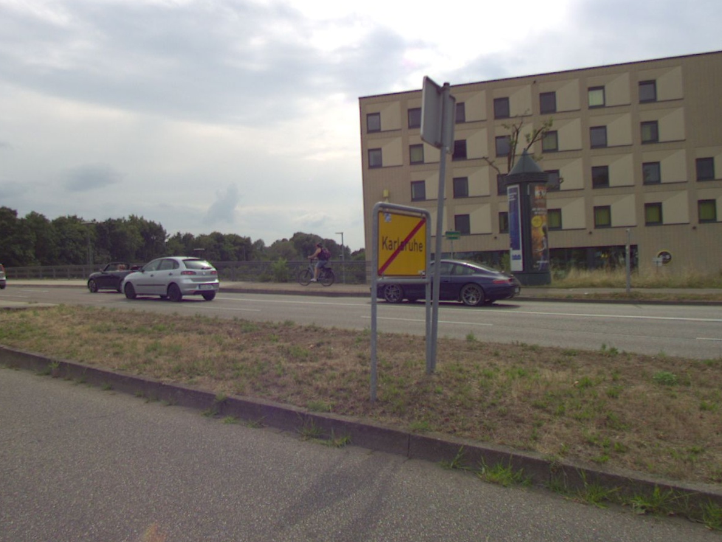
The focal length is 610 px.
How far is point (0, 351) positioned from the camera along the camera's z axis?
8.71 m

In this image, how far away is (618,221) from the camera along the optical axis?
4540 cm

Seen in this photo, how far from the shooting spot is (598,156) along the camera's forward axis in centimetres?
4555

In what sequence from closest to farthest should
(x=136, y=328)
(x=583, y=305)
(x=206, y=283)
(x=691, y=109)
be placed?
(x=136, y=328) < (x=206, y=283) < (x=583, y=305) < (x=691, y=109)

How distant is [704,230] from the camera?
1755 inches

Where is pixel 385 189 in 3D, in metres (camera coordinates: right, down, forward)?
(1.77, -6.21, 48.11)

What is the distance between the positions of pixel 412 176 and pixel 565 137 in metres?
10.9

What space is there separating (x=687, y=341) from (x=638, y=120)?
3888 cm

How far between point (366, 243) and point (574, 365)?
41.8 metres

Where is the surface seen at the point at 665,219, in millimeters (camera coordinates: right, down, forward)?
(20346, -3419, 44945)

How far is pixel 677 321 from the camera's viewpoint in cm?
1428

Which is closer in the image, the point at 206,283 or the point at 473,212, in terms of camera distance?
the point at 206,283

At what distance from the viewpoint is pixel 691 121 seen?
44.5 metres

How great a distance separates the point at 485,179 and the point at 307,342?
40.5m

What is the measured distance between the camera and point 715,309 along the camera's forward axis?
1820cm

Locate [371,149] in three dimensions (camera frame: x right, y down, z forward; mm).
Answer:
(664, -9307, 48265)

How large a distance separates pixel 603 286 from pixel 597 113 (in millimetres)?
24322

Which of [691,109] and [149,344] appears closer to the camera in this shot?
[149,344]

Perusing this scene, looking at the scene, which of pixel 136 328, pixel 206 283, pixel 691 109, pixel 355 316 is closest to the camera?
pixel 136 328

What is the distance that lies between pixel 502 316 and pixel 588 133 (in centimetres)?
3436

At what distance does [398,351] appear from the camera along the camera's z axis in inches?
298

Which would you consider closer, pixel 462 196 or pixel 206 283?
pixel 206 283

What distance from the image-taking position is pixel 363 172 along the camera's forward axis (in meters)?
48.4
